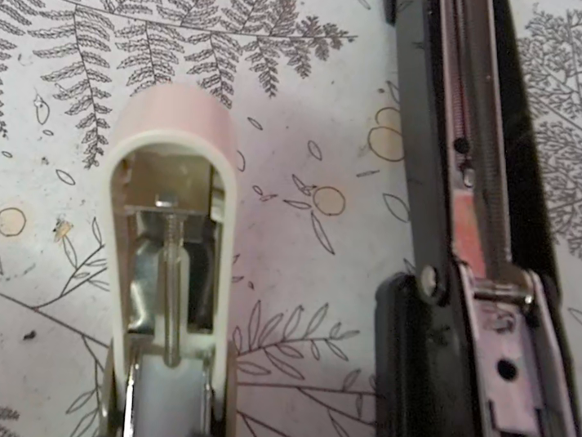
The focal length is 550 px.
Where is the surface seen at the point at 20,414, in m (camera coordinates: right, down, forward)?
(-0.065, 0.045, 0.127)

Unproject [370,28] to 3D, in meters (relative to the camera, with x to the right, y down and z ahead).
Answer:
(0.023, -0.057, 0.179)

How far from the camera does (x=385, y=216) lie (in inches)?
6.26

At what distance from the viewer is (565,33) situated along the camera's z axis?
18.8 cm

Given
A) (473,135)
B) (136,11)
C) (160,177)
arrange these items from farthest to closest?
1. (136,11)
2. (473,135)
3. (160,177)

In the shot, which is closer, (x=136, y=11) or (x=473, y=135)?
(x=473, y=135)

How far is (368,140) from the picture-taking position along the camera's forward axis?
16.6cm

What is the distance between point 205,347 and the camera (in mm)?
109

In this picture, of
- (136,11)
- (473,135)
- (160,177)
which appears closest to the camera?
(160,177)

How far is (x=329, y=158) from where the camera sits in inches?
6.37

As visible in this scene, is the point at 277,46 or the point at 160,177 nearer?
the point at 160,177

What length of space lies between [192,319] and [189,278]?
10 mm

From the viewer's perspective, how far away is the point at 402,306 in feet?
0.468

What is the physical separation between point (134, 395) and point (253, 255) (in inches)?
2.04

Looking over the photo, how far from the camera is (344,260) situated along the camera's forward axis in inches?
6.02

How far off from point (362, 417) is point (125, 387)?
0.059 m

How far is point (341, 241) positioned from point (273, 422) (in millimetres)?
46

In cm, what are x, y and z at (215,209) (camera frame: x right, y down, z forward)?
(-1.3, -0.1, 8.9)

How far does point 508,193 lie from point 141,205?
8.4 centimetres

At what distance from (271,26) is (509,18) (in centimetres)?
6.4

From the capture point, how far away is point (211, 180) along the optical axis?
0.087 meters

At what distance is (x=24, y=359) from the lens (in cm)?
13.0
